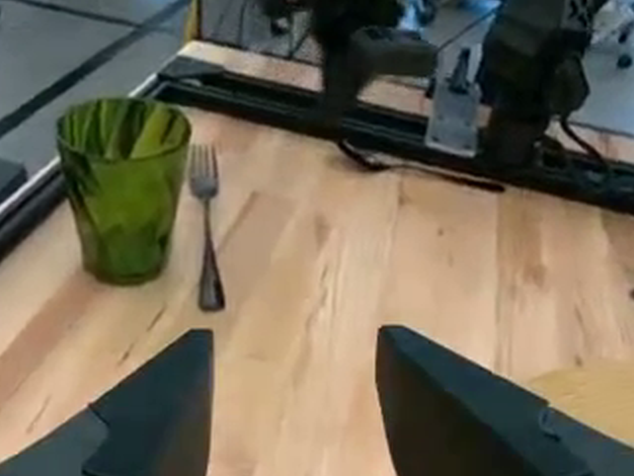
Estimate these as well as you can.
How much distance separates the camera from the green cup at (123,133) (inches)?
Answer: I'd say 18in.
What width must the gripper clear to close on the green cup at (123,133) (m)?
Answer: That'd be about 0.07m.
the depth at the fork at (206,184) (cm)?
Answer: The depth is 58cm.
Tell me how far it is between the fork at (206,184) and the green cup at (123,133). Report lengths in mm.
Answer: Just about 130mm.
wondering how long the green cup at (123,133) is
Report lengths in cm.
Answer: It comes to about 13cm.
